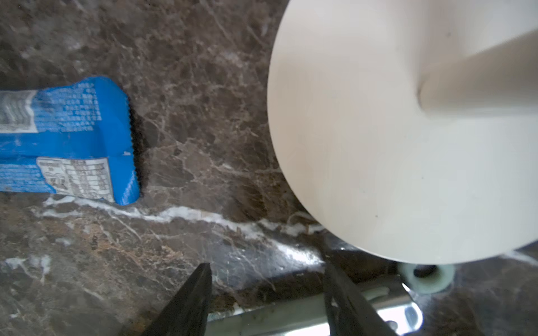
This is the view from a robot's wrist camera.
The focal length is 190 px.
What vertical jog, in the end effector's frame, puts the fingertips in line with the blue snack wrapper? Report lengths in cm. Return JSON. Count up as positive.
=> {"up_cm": 5.4}
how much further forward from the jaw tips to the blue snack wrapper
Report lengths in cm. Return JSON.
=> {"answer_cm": 2.8}
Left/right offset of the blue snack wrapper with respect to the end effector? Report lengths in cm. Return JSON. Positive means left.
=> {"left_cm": 10.3}
